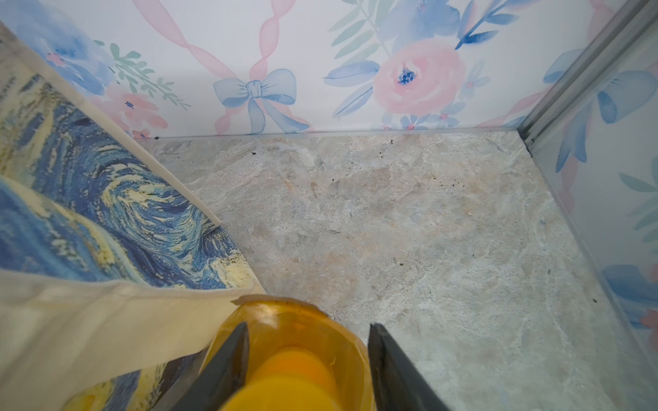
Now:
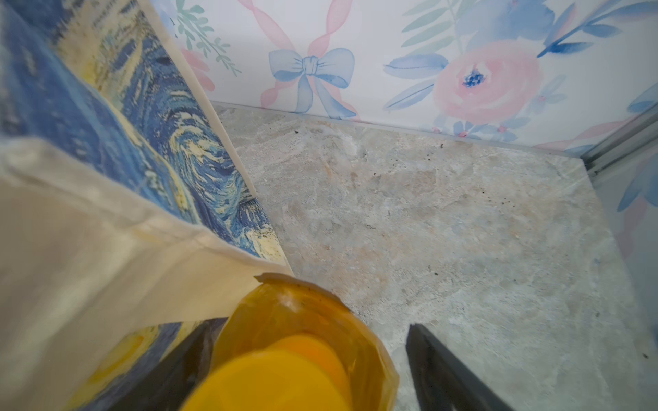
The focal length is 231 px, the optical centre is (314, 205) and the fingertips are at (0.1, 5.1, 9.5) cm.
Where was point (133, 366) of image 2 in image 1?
out of view
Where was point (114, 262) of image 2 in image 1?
[19, 337]
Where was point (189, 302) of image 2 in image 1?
[143, 349]
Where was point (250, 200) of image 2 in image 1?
[214, 229]
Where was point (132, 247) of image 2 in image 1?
[38, 318]
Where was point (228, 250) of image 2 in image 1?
[163, 293]
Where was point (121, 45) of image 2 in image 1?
[26, 121]
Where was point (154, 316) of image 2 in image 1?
[100, 373]
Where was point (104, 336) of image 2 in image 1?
[36, 406]
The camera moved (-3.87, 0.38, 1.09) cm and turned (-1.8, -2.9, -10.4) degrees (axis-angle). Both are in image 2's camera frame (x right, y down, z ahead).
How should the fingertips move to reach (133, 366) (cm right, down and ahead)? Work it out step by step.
Match in image 1: out of view, so can't triangulate
Depth ~ 14.3 cm
Right of the camera ~ -11.2 cm
Down from the camera ~ 9.4 cm
From the fingertips = (right, down, depth) - fingertips = (-11.2, 9.4, 14.3) - (0.1, 5.1, 9.5) = (-11.3, 4.3, 4.8) cm
Is that point where the fingertips would close? no
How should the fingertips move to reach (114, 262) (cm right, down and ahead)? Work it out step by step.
Match in image 1: (19, 337)
Lens distortion: small
Without the rotation = (19, 337) rotated by (1.8, 2.9, 10.4) degrees = (35, 270)
Disparity in x = 35 - 114 = -79 px
Pixels from centre = 35 - 314 = -279 px
Depth = (focal length * move right - pixels from centre * move ahead) / disparity = (231 * (-3.87) - (-279) * 1.09) / (-79) = (-893.97 - (-304.11)) / (-79) = -589.86 / (-79) = 7.5 cm
Right of the camera = (x - centre x) * depth / focal length = (114 - 314) * 7.5 / 231 = -6.5 cm
Down from the camera = (y - centre y) * depth / focal length = (262 - 205) * 7.5 / 231 = 1.9 cm
From the fingertips = (right, down, depth) - fingertips = (-6.5, 1.9, 7.5) - (0.1, 5.1, 9.5) = (-6.6, -3.2, -2.0) cm
Is that point where the fingertips would close? no
